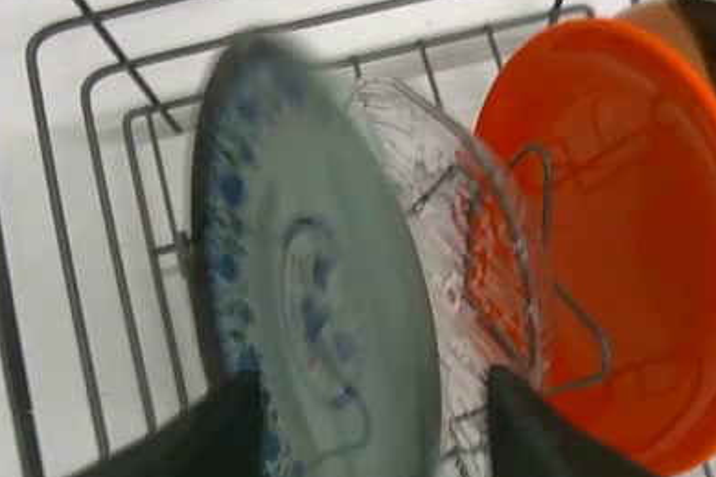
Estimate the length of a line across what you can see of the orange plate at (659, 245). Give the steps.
Physical size ~ 13.5 cm
Edges: (580, 21), (701, 462)
Size in pixels = sqrt((701 - 580)**2 + (462 - 21)**2) = 457 px
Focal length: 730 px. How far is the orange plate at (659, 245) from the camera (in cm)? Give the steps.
Distance = focal length * physical size / size in pixels = 730 * 13.5 / 457 = 21.6 cm
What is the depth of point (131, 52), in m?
0.335
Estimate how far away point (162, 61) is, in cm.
33.4
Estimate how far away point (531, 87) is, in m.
0.253
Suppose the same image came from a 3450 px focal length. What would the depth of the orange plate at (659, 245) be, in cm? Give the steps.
Distance = focal length * physical size / size in pixels = 3450 * 13.5 / 457 = 101.9 cm
